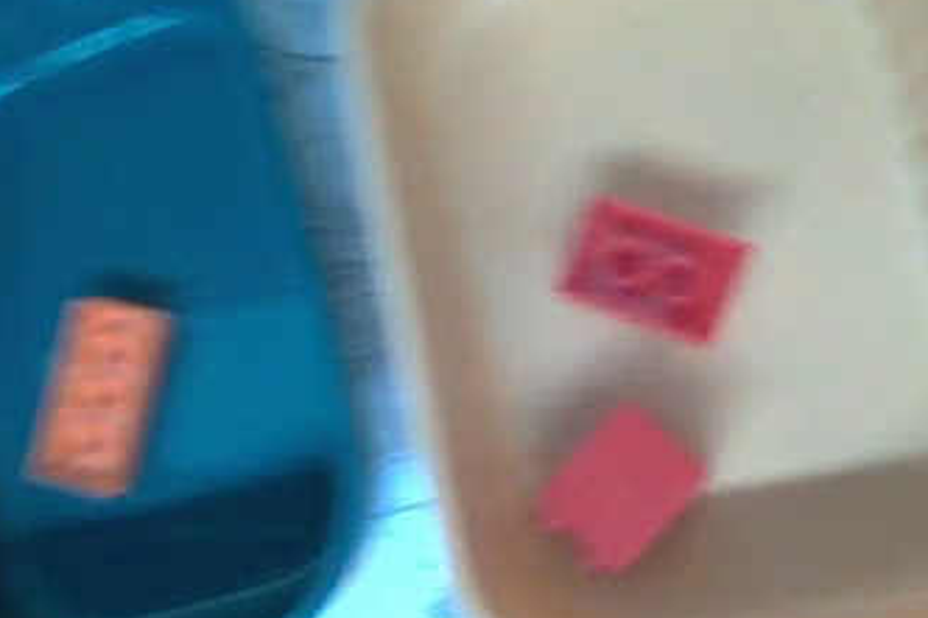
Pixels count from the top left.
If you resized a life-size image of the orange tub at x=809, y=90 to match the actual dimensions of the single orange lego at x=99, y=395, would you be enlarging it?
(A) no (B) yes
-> (A) no
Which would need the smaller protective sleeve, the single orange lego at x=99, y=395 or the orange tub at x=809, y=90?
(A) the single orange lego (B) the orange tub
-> (A) the single orange lego
